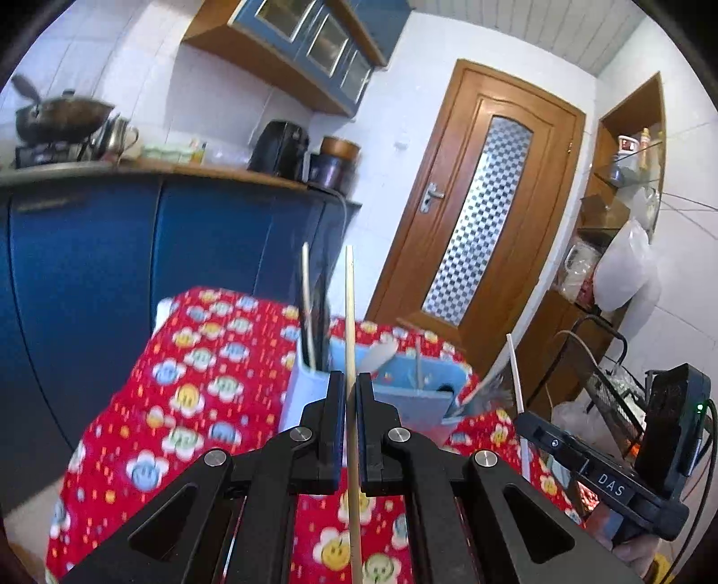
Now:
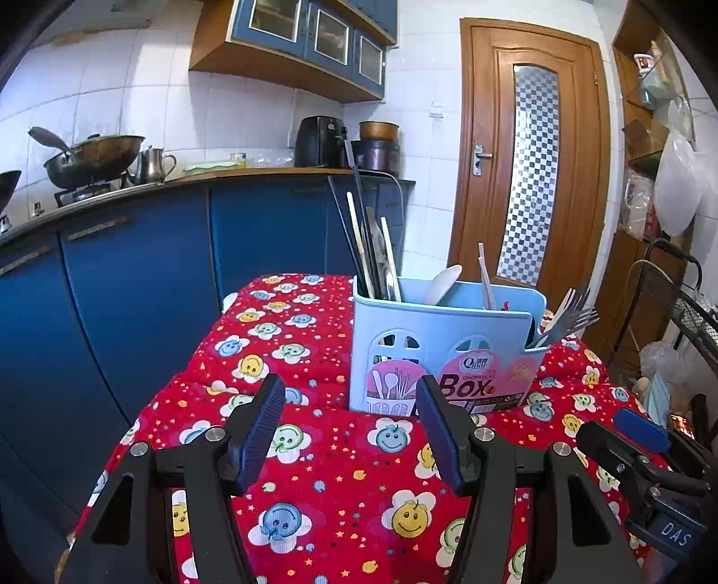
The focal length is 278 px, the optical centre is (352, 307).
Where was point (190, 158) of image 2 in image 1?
[152, 135]
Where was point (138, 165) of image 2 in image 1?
[101, 133]
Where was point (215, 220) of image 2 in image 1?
[161, 216]
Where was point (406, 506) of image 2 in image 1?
[333, 542]
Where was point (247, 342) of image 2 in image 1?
[183, 369]
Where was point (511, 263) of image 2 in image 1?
[438, 301]
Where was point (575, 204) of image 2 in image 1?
[513, 257]
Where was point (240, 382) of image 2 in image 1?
[178, 414]
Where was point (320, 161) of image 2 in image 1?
[275, 167]
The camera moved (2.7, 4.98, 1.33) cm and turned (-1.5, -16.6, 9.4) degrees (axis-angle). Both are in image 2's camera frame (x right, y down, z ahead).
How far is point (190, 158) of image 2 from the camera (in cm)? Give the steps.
Match in image 1: (152, 135)
Lens distortion: too large to triangulate
Estimated depth ≈ 87.0 cm
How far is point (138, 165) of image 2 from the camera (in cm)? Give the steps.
Match in image 1: (101, 133)
Lens distortion: too large to triangulate
Estimated depth ≈ 65.2 cm
